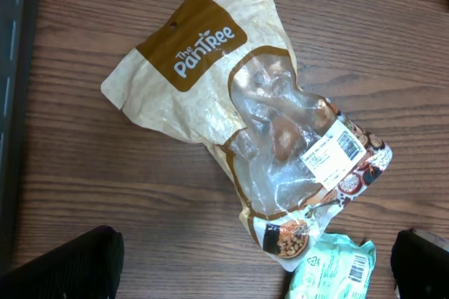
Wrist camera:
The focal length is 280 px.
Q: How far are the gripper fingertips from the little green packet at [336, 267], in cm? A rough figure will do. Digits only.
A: 20
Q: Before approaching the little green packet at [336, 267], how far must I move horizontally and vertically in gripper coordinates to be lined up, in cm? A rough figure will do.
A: right by 8 and down by 14
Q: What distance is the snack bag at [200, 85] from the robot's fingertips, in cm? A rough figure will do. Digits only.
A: 13
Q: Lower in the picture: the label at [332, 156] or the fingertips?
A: the fingertips
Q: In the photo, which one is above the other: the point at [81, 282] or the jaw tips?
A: the jaw tips
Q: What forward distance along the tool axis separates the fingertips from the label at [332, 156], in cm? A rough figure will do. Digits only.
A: 13
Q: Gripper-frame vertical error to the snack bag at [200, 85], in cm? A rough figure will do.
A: up by 2
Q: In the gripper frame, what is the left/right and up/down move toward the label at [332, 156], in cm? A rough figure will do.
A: right by 6 and down by 4
